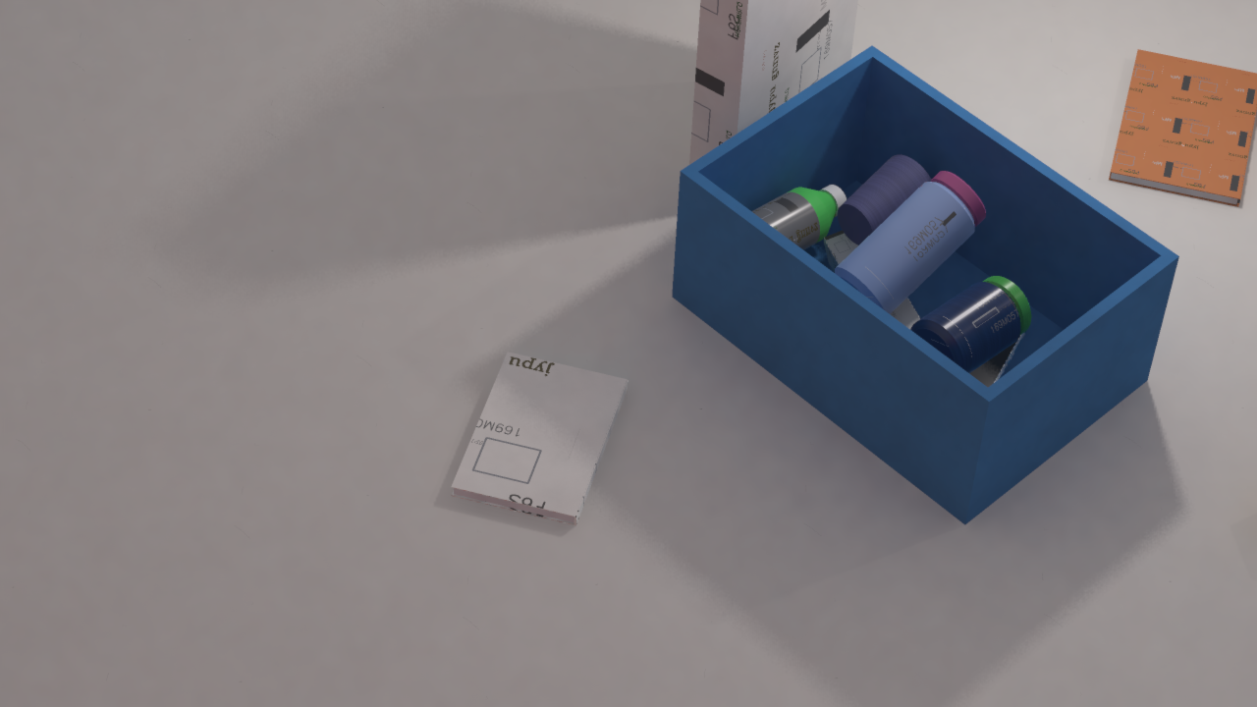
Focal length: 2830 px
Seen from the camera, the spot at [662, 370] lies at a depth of 267 cm.
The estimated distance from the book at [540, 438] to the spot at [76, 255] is 51 cm.
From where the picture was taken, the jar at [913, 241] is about 260 cm away.
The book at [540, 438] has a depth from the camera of 260 cm.
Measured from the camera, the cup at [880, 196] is 268 cm away.
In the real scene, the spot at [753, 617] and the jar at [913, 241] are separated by 38 cm, point to point.
